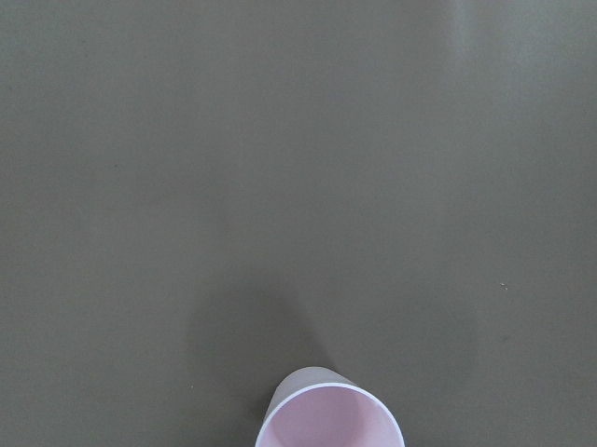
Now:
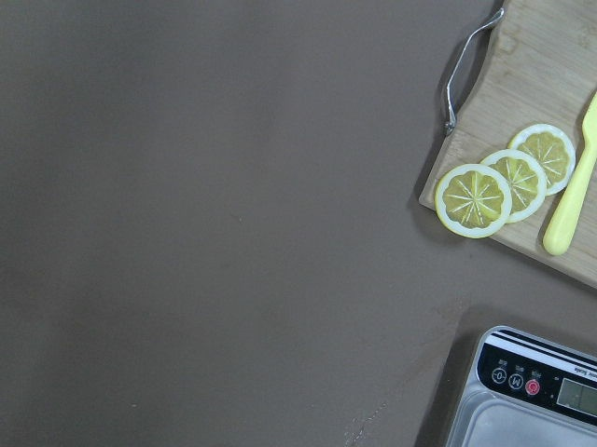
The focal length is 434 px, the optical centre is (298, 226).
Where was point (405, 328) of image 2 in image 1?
out of view
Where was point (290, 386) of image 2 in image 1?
out of view
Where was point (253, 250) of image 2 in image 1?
[530, 315]
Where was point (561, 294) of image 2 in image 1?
out of view
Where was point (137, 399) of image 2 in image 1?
out of view
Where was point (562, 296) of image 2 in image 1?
out of view
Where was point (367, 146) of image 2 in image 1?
out of view
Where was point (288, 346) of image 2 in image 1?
[593, 407]
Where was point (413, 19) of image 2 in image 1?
out of view
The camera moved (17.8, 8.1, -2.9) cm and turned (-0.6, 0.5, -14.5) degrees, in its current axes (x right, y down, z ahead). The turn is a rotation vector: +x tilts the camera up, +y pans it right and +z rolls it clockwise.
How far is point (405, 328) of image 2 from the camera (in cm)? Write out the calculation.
In image 1: out of view, so can't triangulate
Depth by eye ≈ 35.2 cm
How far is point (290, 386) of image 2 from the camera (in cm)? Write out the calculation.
In image 1: out of view, so can't triangulate
Depth by eye ≈ 34.1 cm
